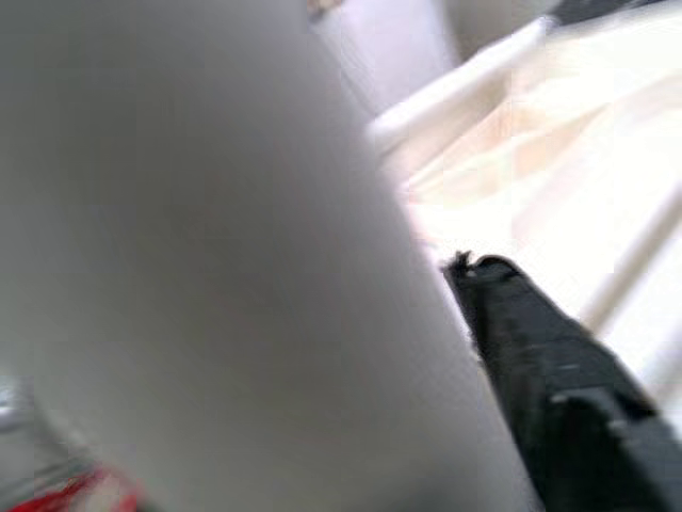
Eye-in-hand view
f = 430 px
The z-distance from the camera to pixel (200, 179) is 0.046m.
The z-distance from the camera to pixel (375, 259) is 0.055m.
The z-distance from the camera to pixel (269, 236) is 0.049m.
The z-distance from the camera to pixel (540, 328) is 0.067m.
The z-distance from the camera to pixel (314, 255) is 0.051m.
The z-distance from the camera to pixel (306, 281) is 0.051m.
